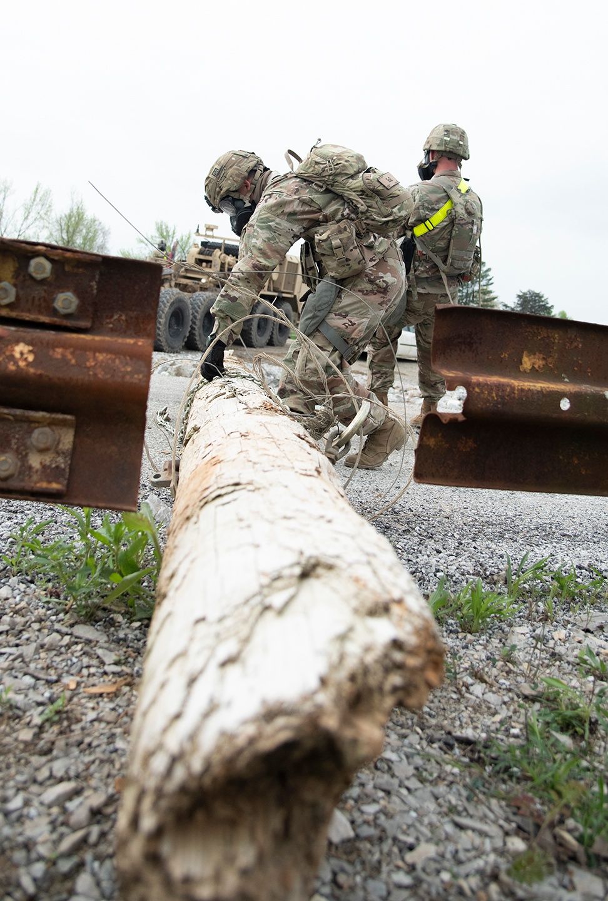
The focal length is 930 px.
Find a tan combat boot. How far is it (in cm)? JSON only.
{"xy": [379, 445], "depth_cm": 416.5}
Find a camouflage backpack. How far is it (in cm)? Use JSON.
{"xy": [361, 209], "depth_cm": 358.8}
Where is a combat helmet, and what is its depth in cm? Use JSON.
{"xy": [229, 175], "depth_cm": 383.9}
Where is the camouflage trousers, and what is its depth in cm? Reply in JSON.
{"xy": [356, 331], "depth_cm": 378.0}
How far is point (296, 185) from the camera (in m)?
3.546
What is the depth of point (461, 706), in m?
2.259
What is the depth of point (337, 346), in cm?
377.7
